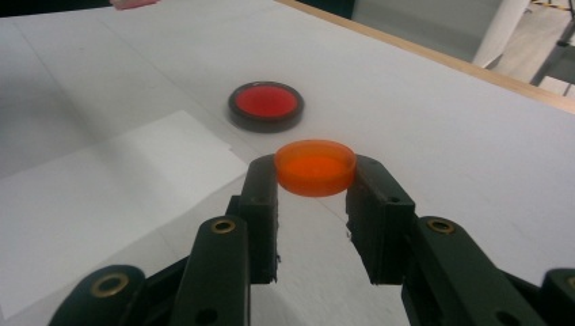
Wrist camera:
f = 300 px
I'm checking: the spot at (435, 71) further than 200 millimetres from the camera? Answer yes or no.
Yes.
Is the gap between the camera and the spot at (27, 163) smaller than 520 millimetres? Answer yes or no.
Yes.
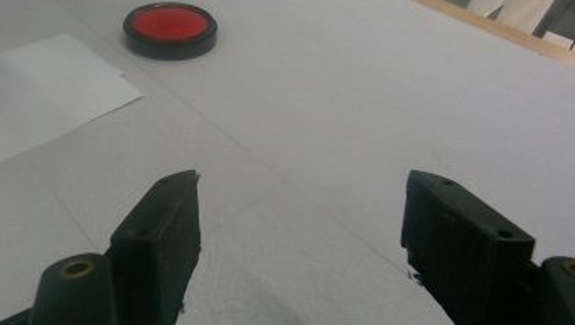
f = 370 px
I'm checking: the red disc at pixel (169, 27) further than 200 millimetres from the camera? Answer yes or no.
Yes.
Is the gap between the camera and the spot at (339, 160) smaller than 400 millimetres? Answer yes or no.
Yes.
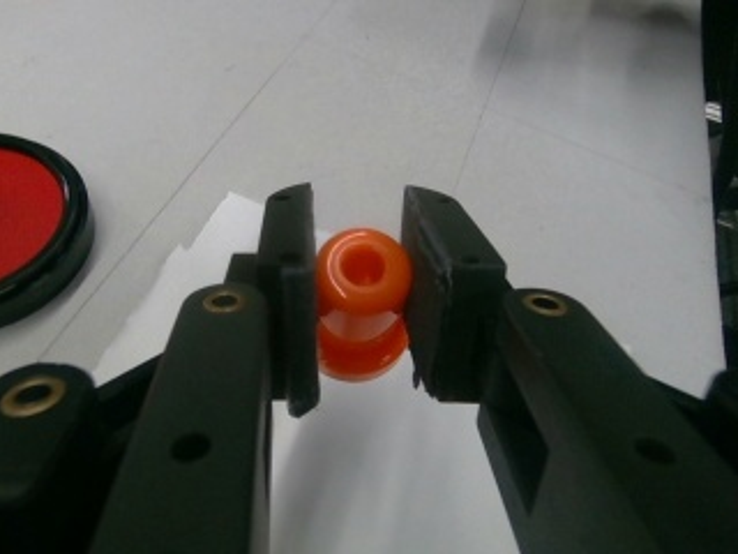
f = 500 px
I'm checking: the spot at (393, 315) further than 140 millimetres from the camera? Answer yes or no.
No.
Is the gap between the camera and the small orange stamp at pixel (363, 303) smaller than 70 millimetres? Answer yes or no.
No.
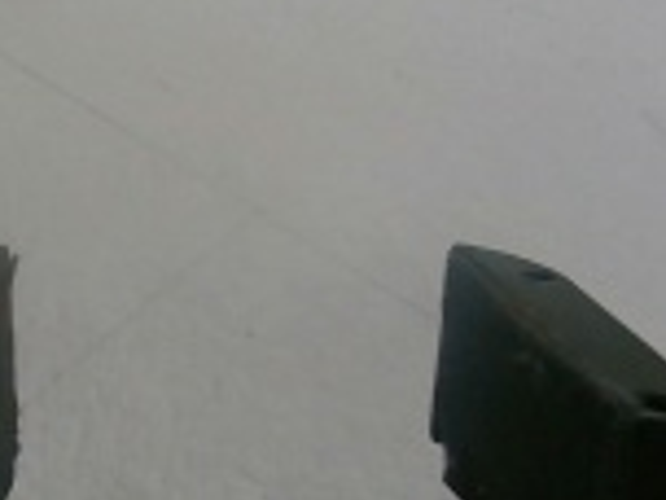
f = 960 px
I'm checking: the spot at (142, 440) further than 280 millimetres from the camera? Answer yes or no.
No.
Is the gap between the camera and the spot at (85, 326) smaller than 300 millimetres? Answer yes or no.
Yes.
